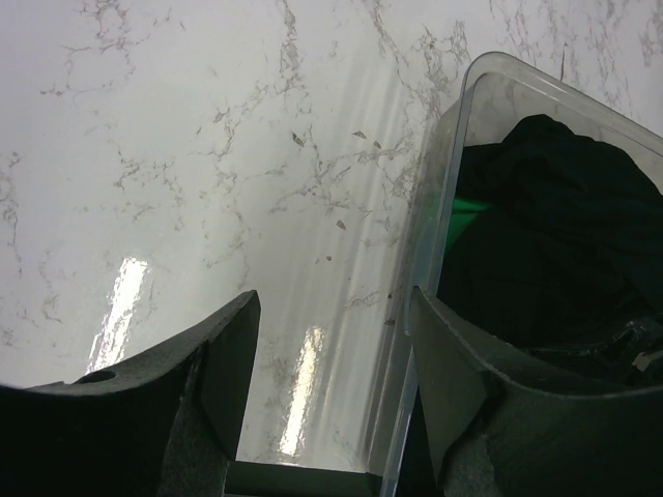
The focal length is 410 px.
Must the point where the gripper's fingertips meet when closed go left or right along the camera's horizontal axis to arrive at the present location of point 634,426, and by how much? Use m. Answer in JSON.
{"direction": "right", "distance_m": 0.033}

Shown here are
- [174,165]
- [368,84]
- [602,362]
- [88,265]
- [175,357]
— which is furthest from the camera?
[368,84]

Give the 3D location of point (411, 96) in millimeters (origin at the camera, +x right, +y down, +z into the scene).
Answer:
(77, -159, 419)

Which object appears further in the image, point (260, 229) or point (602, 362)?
point (260, 229)

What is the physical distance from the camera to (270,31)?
37.2cm

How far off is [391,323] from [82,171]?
293mm

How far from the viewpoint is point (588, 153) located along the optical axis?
0.385m

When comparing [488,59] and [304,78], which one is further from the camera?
[304,78]

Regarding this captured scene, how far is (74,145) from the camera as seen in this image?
30.9 cm

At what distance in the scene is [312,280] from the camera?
1.203ft

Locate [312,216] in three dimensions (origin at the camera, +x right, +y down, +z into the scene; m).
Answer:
(-0.023, -0.030, 0.372)

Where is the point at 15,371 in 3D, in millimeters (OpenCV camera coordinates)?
(-230, 86, 286)

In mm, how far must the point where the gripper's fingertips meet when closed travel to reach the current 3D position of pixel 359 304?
235

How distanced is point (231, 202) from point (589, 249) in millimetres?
317

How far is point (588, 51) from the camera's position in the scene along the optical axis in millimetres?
520

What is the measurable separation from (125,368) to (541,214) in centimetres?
35.7

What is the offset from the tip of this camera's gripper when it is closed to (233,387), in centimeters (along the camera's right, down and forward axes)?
(-2.7, 2.0, -3.6)

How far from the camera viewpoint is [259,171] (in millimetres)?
358

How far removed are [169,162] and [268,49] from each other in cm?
14.0

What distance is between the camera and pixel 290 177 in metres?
0.368

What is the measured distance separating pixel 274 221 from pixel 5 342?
21.5cm

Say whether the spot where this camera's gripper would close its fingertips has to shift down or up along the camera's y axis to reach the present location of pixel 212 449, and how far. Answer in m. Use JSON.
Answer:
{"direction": "down", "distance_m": 0.028}

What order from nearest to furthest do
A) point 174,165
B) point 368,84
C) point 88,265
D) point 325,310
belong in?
point 88,265 < point 174,165 < point 325,310 < point 368,84

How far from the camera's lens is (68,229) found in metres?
0.304

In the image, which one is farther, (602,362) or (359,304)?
(359,304)

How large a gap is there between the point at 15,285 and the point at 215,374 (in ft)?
0.922

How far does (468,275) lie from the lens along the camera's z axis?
1.166 ft
